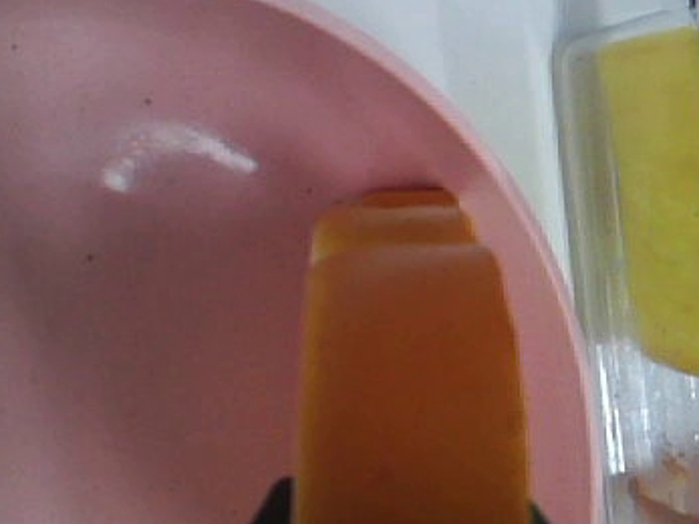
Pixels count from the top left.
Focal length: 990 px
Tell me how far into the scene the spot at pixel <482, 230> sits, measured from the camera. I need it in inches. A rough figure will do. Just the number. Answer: 8
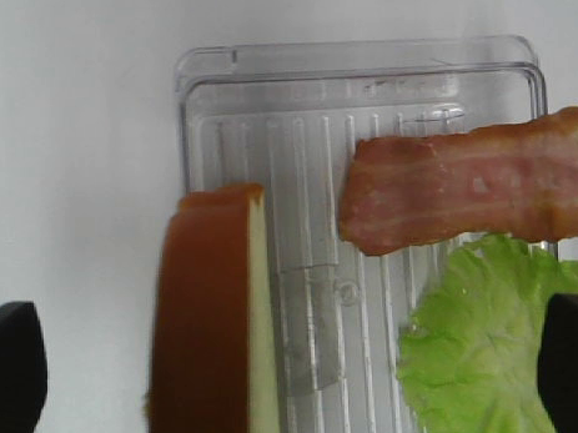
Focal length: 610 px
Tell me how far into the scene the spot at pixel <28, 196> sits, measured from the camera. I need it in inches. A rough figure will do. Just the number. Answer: 9
